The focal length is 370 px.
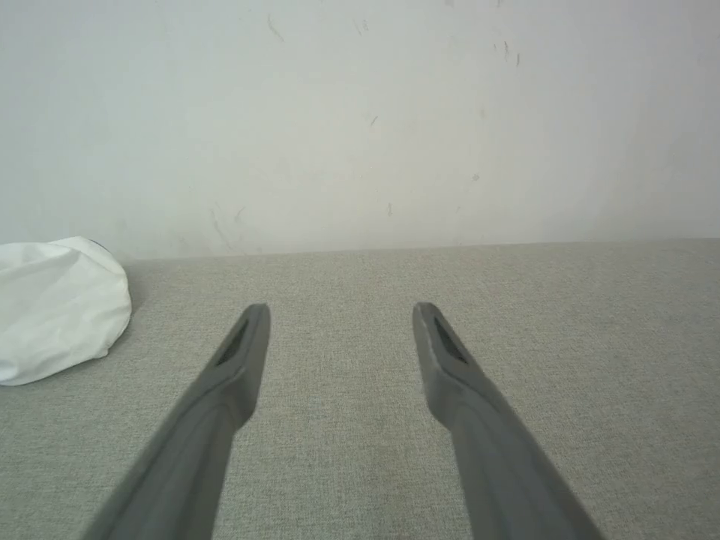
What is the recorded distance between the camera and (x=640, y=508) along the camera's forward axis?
197 mm

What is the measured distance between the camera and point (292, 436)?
0.23 metres

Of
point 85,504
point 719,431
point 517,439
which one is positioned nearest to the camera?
point 517,439

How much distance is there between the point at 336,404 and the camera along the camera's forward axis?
24.4 cm

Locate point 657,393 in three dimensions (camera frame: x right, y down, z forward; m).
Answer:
(0.207, 0.086, 0.255)

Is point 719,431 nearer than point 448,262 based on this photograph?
Yes

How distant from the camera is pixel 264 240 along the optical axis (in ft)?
1.91

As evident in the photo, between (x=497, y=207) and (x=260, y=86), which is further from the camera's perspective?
(x=497, y=207)

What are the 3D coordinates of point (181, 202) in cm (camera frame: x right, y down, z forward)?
(-26.4, -10.0, 53.6)

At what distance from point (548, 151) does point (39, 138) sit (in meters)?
0.70

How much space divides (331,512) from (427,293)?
207 mm

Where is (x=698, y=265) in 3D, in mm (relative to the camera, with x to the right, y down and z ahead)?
(395, -5, 422)

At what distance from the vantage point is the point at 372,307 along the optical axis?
33.5 centimetres

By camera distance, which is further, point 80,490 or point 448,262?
point 448,262

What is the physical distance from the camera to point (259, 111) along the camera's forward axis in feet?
1.54

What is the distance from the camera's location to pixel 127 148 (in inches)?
19.08

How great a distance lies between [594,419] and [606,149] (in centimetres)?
45.5

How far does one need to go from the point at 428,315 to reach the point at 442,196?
1.610 ft

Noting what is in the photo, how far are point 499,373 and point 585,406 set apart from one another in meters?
0.06

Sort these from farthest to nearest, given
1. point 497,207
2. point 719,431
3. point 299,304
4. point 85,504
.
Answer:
point 497,207 → point 299,304 → point 719,431 → point 85,504

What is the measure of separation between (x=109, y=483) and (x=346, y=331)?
18.0 cm

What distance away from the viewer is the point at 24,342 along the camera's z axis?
9.80 inches

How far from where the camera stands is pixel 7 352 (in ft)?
0.79
